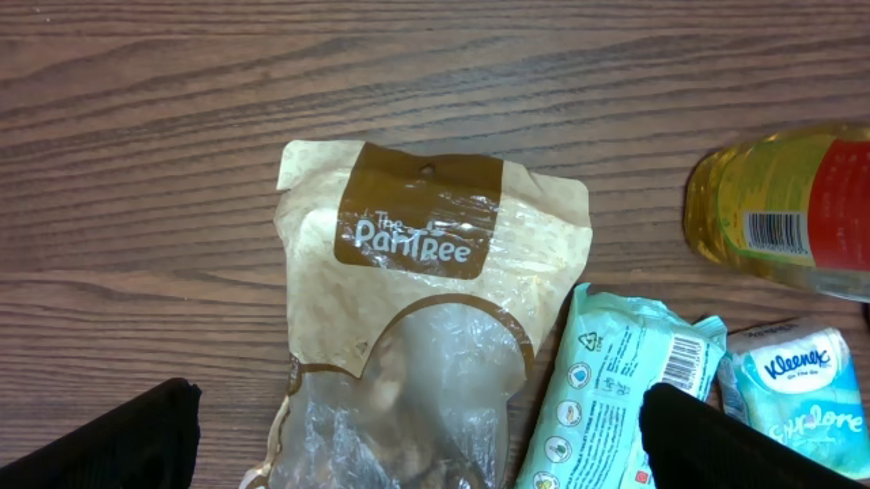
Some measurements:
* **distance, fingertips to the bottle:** 154 millimeters.
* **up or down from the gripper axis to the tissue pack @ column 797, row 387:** Down.
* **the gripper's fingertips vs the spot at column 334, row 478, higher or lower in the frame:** Higher.
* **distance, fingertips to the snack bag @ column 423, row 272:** 113 millimeters.
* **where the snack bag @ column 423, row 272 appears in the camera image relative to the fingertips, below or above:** Above.
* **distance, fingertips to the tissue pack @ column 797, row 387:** 206 millimeters.
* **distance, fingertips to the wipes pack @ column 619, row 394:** 154 millimeters.
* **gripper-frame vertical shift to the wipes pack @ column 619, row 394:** 84 millimeters down.
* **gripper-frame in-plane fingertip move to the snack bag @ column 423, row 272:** 4 millimeters left; 27 millimeters down.
